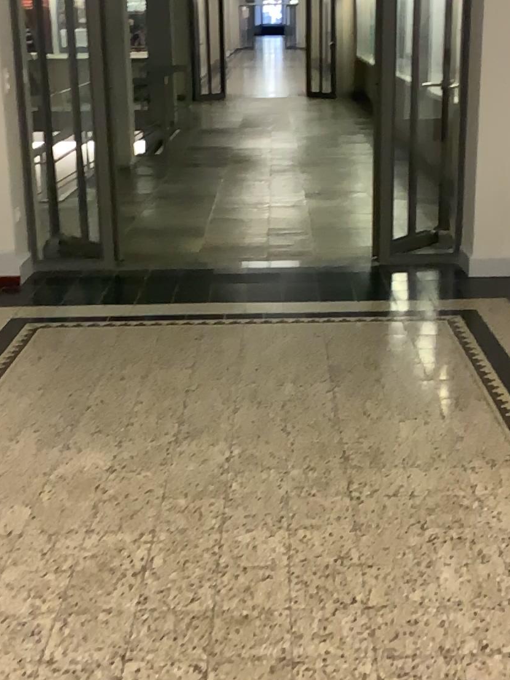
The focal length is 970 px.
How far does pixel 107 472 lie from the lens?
3351 mm

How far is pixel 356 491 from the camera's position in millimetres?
3203

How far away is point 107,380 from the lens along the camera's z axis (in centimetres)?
414

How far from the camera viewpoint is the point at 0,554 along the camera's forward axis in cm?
286

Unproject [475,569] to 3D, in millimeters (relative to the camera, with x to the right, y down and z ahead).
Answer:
(610, 629, 2742)

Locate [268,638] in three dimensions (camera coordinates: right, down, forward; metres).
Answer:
(0.03, 0.73, 2.47)

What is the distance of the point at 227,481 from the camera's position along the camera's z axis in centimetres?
328

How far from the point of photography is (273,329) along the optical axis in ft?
15.5

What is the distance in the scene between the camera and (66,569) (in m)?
2.78

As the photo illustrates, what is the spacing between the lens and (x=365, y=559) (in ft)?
9.21

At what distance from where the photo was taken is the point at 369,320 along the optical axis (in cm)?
481
